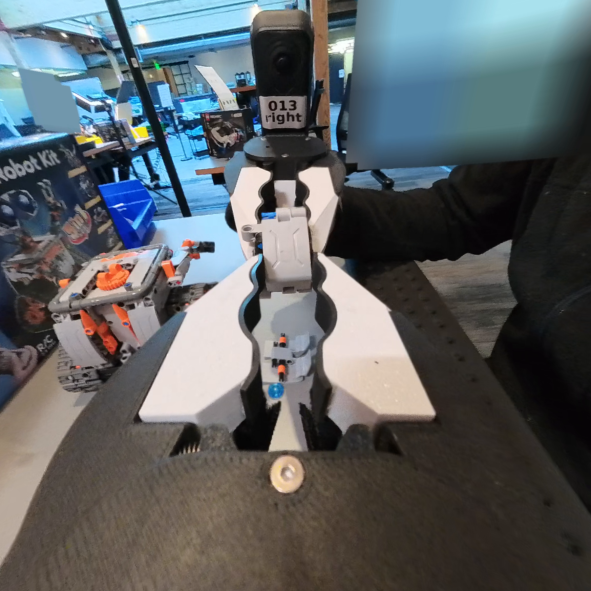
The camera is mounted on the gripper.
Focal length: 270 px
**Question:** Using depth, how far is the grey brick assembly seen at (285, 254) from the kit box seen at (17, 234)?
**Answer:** 36.5 cm

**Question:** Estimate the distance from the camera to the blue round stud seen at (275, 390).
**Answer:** 27.1 cm

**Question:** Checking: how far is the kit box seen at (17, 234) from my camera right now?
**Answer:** 30.8 cm

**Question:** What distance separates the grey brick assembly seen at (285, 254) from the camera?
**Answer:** 14.1 cm

